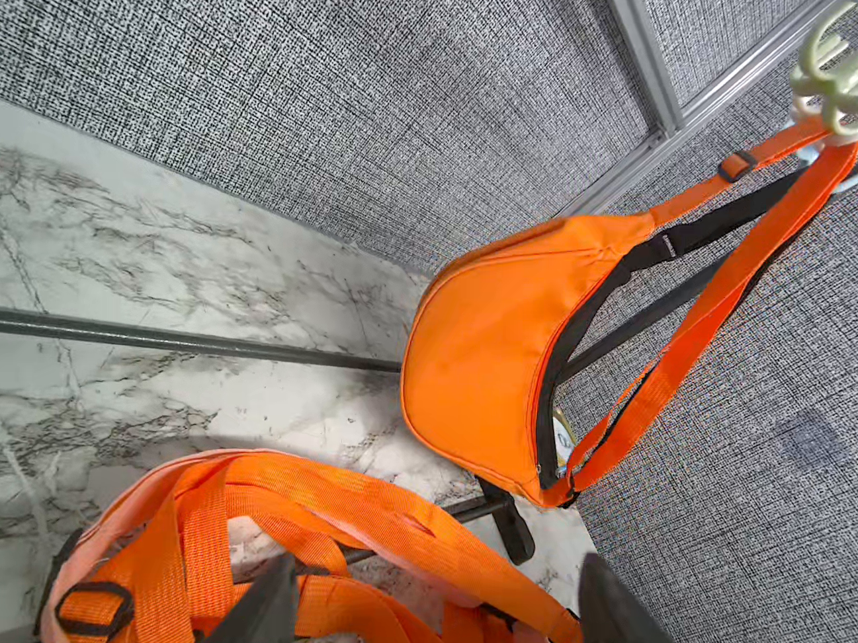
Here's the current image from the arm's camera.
Prompt: How far ahead of the fingertips is the straps seen at column 332, row 502, measured along the gripper's pointing direction?
Options: 0.189m | 0.063m | 0.091m | 0.131m
Response: 0.189m

Prompt: Is the straps seen at column 332, row 502 located on the left relative to the gripper in this image?
Options: Yes | No
Response: Yes

